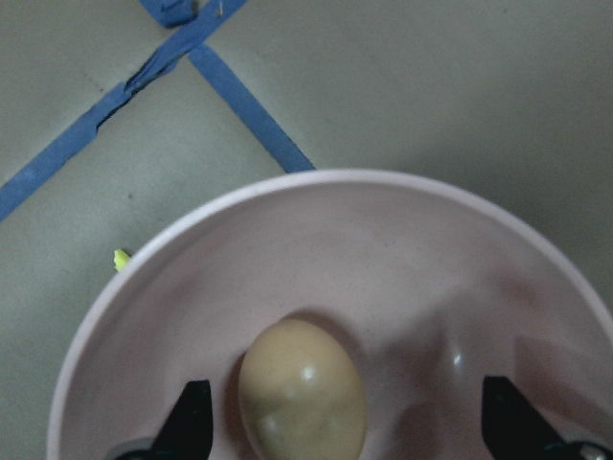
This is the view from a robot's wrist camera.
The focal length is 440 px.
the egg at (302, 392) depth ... 5.7 inches
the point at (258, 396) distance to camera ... 5.8 inches
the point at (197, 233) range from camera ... 4.4 inches
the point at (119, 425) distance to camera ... 5.2 inches
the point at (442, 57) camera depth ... 6.8 inches
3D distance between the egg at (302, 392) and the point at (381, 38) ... 5.3 inches
